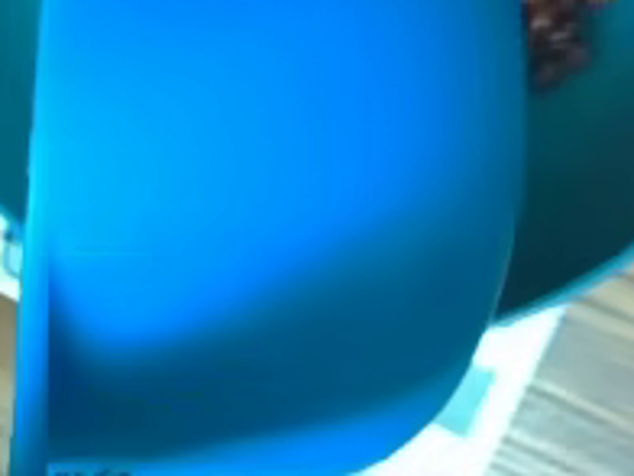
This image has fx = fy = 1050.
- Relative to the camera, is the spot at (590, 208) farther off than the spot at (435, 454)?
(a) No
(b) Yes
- (a)
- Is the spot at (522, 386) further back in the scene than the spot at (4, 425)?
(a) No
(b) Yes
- (a)
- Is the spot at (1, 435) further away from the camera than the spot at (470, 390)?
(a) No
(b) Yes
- (b)
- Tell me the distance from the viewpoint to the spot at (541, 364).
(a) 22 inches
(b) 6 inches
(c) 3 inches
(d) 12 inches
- (d)
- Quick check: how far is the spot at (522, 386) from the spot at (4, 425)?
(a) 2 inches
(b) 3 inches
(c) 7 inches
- (c)
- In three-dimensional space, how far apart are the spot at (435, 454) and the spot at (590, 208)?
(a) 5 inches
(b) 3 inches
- (a)
